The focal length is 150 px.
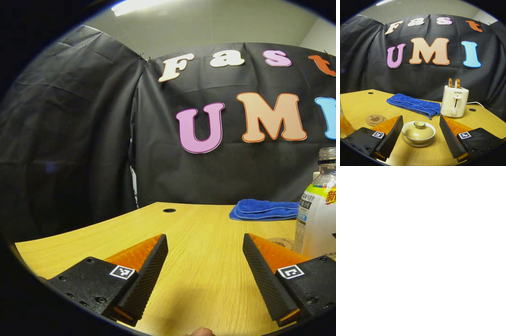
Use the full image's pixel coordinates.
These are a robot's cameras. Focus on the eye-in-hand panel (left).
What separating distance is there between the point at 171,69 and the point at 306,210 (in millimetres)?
1178

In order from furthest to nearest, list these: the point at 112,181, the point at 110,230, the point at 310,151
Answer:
the point at 112,181 > the point at 310,151 > the point at 110,230

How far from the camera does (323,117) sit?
42.2 centimetres

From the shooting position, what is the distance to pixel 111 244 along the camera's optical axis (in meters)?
0.31

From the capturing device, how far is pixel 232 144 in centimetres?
68.6

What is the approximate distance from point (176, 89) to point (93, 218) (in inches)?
40.46

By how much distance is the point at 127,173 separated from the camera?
3.096 feet

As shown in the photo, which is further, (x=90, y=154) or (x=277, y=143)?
(x=90, y=154)

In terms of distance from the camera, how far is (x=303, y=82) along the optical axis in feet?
1.55

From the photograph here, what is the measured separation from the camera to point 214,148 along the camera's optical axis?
728 millimetres

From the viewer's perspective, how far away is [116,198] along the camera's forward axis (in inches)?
34.46

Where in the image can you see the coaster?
(281, 241)

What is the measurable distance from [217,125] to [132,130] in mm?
555

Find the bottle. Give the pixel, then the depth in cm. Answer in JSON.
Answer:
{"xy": [327, 210], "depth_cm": 5.5}

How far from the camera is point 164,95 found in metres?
0.89

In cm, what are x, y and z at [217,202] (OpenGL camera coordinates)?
(24.6, -19.9, -70.7)

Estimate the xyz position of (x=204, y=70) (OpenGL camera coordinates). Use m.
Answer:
(0.187, 0.720, -0.758)

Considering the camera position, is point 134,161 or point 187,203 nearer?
point 187,203

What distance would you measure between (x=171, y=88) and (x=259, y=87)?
0.55 m
